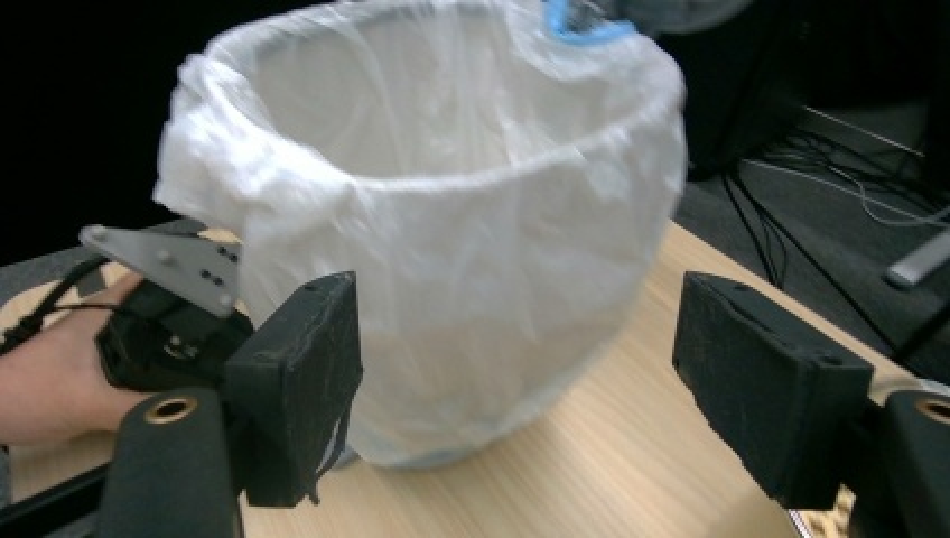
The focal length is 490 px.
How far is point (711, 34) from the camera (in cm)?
146.4
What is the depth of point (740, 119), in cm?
158.7
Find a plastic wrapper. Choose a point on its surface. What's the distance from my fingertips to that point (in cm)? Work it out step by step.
Where the fingertips would meet: pixel (512, 297), depth ≈ 11.2 cm
Plastic wrapper: pixel (438, 151), depth ≈ 36.4 cm
Ahead = object depth − fingertip depth = 36.4 − 11.2 = 25.2 cm
Right of the fingertips ≈ -3.6 cm
Down from the fingertips ≈ -9.4 cm
Distance = √(ahead² + right² + down²) = √(25.2² + (-3.6)² + (-9.4)²) = 27.1 cm
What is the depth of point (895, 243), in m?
1.566
